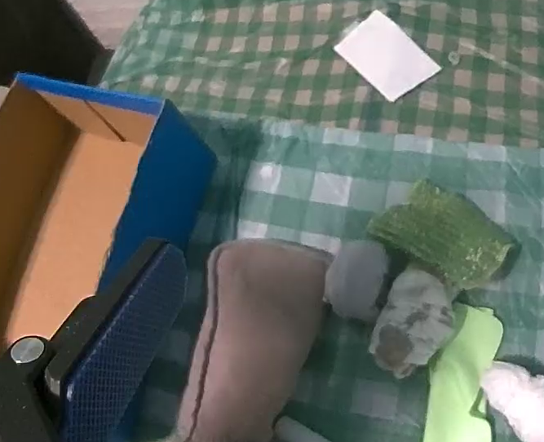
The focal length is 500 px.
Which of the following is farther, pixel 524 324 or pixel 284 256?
pixel 284 256

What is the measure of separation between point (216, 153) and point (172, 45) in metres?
0.627

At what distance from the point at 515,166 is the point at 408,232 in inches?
4.80

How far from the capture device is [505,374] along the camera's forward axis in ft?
1.058

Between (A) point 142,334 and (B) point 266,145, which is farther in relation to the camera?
(B) point 266,145

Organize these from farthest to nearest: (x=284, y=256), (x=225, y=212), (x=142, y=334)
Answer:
(x=225, y=212) → (x=284, y=256) → (x=142, y=334)

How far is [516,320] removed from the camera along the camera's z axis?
1.181 ft

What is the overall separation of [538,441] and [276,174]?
320 millimetres

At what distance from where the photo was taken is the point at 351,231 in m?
0.429

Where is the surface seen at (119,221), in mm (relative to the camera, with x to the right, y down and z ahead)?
(-117, 4, 374)

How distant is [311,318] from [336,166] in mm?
145

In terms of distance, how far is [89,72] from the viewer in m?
1.356

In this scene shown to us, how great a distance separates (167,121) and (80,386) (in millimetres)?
348

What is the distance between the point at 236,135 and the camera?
49.6cm

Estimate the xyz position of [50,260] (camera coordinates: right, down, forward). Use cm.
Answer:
(-24.3, 5.4, 51.7)

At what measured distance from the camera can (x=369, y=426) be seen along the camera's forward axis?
0.370 metres

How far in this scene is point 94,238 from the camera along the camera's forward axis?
1.669ft

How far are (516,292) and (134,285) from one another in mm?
346

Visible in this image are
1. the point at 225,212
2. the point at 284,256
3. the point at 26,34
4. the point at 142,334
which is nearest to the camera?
the point at 142,334

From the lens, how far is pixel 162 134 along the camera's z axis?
404 millimetres

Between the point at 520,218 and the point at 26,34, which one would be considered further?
the point at 26,34

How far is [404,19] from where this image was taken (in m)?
0.857

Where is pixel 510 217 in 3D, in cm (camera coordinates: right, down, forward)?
(19.6, 0.2, 38.7)
